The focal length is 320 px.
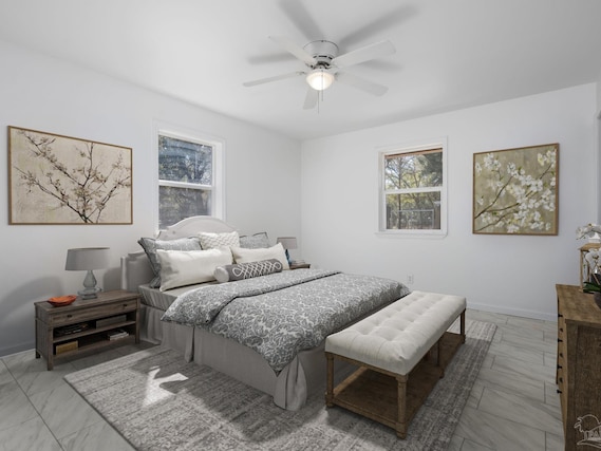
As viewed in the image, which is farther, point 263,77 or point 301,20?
point 263,77

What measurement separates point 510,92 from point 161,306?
431 centimetres

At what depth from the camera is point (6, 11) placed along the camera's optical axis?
87.9 inches

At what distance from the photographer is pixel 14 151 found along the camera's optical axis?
2650 mm

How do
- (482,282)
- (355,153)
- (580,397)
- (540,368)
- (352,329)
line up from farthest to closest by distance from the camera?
(355,153) → (482,282) → (540,368) → (352,329) → (580,397)

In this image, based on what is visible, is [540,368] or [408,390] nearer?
[408,390]

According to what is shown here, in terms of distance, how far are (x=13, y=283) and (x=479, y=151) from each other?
5.06 m

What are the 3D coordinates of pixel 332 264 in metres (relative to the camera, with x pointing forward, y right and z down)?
(5.42, 0.53, 0.66)

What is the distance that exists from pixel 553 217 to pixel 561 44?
5.85 feet

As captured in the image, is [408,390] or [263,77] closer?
[408,390]

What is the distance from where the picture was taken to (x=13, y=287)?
267cm

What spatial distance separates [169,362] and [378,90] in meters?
2.88

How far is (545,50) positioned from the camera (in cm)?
276

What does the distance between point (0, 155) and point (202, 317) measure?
2.17 metres

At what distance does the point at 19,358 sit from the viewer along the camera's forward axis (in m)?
2.59

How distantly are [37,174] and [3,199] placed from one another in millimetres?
315

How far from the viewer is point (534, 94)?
12.1 ft

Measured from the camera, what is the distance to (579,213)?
137 inches

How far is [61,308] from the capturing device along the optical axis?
2.44 m

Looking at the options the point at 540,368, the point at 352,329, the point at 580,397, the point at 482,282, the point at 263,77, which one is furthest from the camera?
the point at 482,282

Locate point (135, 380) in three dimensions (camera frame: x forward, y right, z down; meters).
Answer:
(2.24, -1.16, 1.09)

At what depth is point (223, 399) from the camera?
202cm

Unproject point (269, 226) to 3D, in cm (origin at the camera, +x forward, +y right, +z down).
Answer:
(511, -49, 2)
